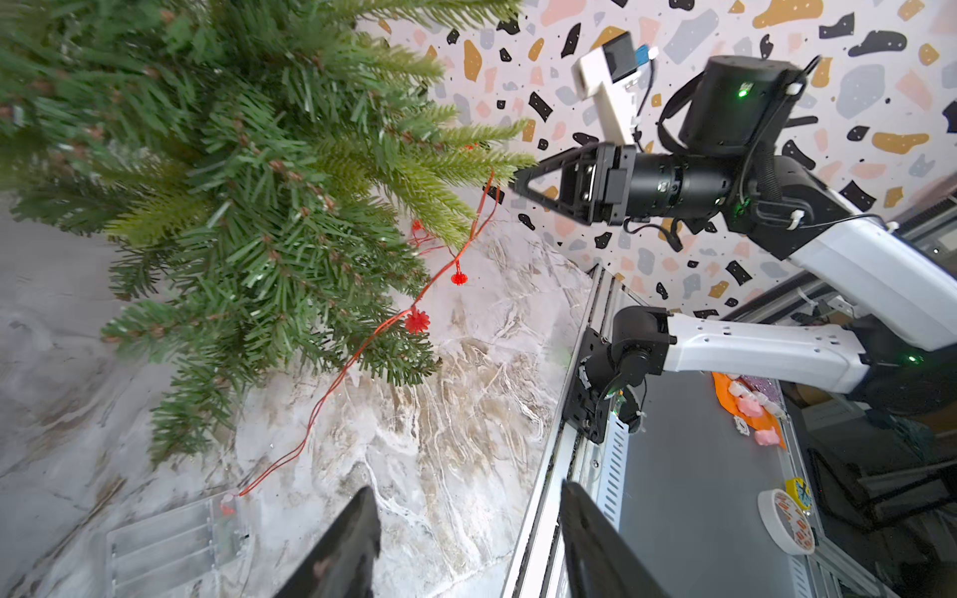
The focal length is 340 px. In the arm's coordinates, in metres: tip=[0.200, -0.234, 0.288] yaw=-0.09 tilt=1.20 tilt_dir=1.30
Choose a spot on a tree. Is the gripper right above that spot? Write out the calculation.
Tree: pixel (234, 133)
Where the gripper would land: (335, 574)
Error right in the picture ≈ -0.106 m
Error up in the picture ≈ 0.116 m
Picture right, in the arm's axes = (cos(yaw), sin(yaw)) = (cos(-0.09), sin(-0.09)) = (0.996, -0.090)
Picture up, in the arm's axes = (-sin(yaw), cos(yaw)) = (0.090, 0.996)
Move = error right × picture right + error up × picture up = -0.106 × (0.996, -0.090) + 0.116 × (0.090, 0.996) = (-0.095, 0.125) m
Target = tip + move = (0.200, -0.234) + (-0.095, 0.125) = (0.105, -0.109) m
Length of the move = √((-0.095)² + 0.125²) = 0.157 m
Lined up (within 0.02 m)? 0.157 ≥ 0.02, so no
